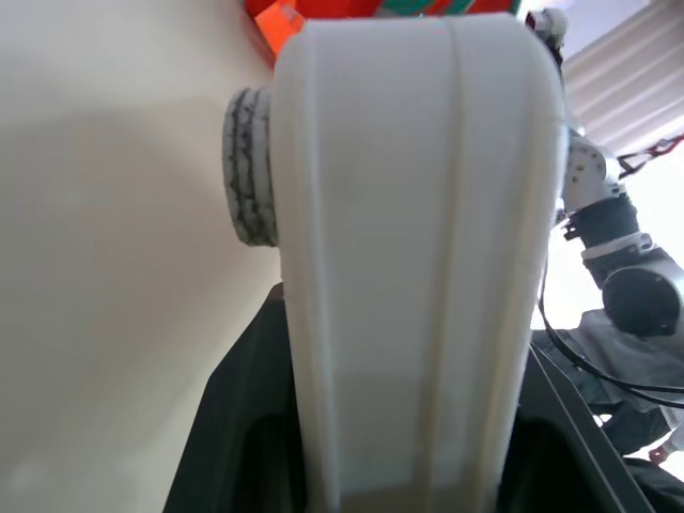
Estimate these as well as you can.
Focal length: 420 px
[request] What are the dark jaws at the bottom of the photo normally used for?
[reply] Gripping and holding objects
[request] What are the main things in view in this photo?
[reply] White plastic object, dark gripper jaws, robot arm, cables, pale surface, part of a person
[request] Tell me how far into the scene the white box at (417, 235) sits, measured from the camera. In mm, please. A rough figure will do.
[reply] Depth: 55mm.
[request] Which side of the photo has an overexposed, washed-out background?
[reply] The right side
